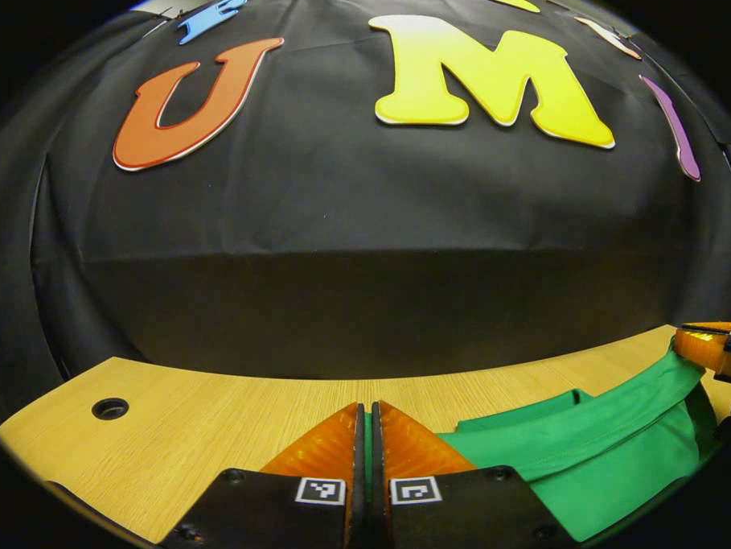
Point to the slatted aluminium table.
slatted aluminium table not visible
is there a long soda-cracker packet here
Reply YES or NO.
NO
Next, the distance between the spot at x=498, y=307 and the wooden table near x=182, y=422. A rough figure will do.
~36 centimeters
